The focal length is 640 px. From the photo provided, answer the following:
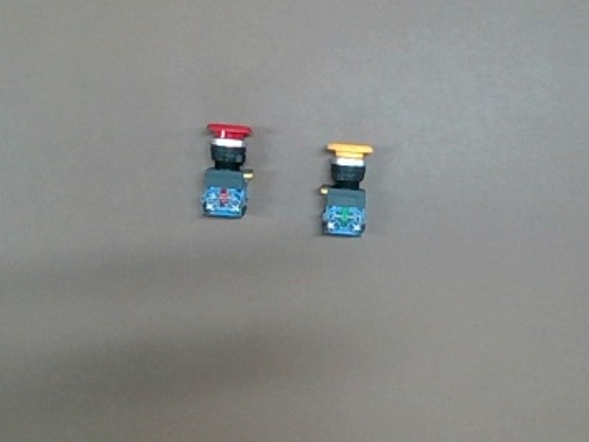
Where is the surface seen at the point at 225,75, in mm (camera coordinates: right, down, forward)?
(-58, -126, 562)

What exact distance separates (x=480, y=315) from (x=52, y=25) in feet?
1.483

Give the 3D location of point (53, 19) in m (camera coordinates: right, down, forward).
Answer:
(-0.205, -0.173, 0.566)

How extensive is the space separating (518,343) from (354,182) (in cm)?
21.0

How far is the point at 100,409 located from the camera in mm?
590

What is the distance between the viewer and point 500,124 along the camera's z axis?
551 mm

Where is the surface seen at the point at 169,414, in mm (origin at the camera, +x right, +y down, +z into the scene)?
(-112, 175, 587)

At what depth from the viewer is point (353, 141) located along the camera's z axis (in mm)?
560

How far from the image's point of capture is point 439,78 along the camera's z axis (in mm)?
551

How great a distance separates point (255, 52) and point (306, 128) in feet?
0.258

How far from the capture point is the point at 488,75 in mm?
548

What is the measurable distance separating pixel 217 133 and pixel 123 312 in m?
0.182

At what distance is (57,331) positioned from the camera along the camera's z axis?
0.587m

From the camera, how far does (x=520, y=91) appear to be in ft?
1.798

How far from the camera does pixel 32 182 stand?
57.9 centimetres

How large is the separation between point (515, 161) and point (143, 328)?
0.363m

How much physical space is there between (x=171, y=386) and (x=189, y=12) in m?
0.330

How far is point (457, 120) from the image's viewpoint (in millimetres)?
553
